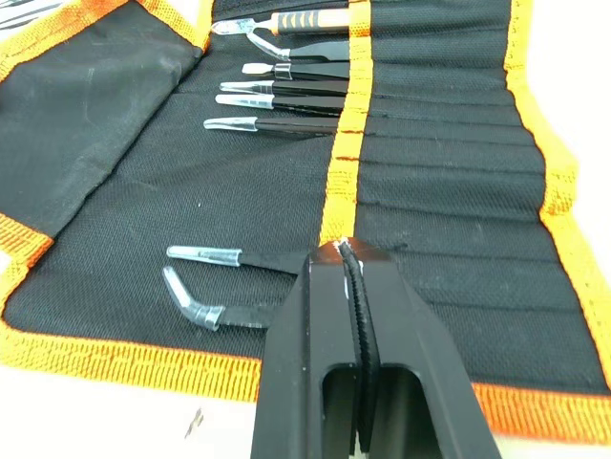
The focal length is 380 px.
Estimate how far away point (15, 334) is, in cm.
10.3
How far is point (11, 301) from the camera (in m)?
0.109
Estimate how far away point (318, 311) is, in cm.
6.6
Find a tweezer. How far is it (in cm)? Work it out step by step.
Location: (317, 126)
Edges: (203, 125), (337, 125)
Apparent span = 337 - 203 = 134 px
Actual span ≈ 5.6 cm
Depth = focal length × actual span / apparent span = 380 × 5.6 / 134 = 15.9 cm
